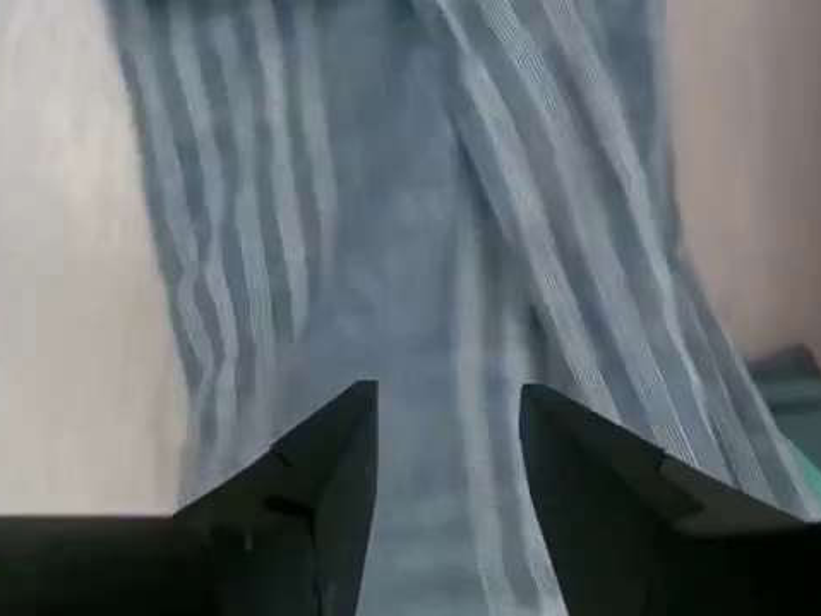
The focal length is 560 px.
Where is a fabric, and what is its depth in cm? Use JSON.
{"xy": [410, 162], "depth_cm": 20.2}
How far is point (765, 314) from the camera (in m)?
0.295
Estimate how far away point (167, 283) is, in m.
0.225
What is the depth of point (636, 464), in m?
0.071
